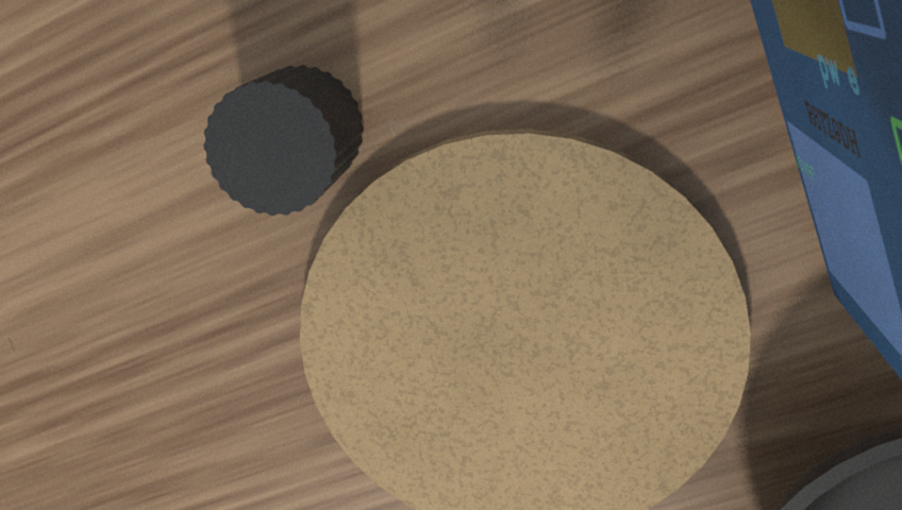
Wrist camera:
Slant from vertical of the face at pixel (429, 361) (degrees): 90
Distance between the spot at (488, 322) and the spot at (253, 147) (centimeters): 5
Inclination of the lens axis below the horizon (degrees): 69
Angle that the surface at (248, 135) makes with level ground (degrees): 0
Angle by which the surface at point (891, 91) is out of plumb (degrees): 0
